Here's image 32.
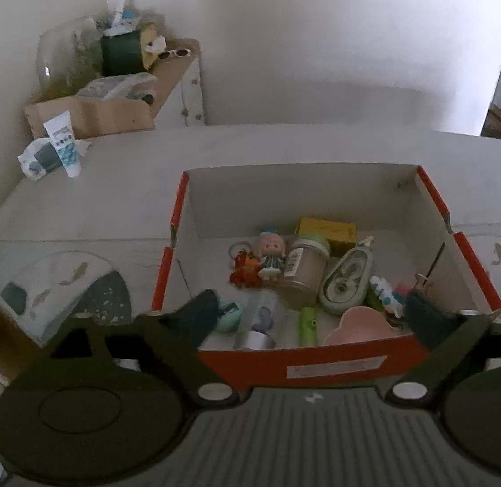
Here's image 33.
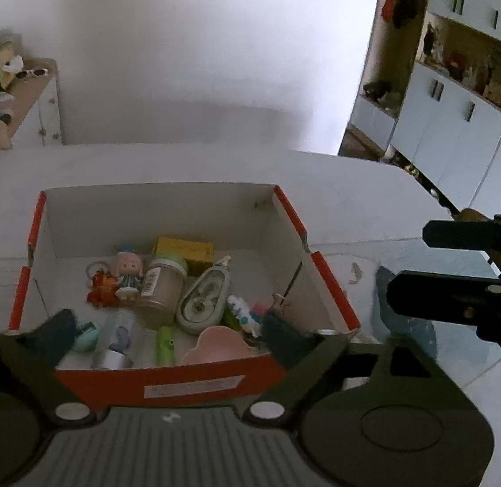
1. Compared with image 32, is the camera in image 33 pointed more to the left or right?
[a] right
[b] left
a
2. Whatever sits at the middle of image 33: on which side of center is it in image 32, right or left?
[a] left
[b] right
b
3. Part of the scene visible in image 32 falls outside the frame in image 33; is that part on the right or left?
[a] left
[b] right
a
